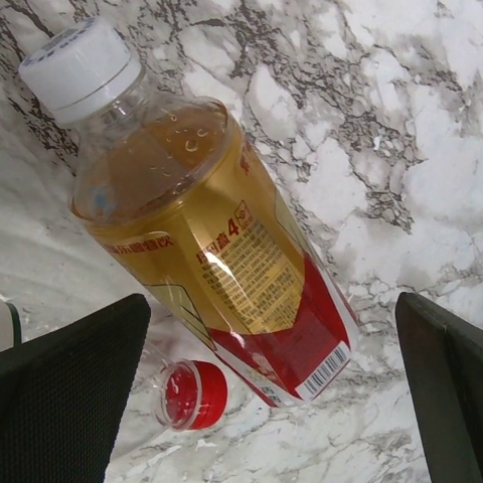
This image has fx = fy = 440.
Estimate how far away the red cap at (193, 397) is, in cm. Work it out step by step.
Physical size ≈ 3.3 cm
Edge pixels: (191, 429), (196, 360)
Size in the image = √((196 - 191)² + (429 - 360)²) = 69 px
Distance from the camera = focal length × physical size / size in the image = 440 × 3.3 / 69 = 21.0 cm
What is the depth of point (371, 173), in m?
0.280
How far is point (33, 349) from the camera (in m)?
0.092
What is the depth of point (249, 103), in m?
0.206
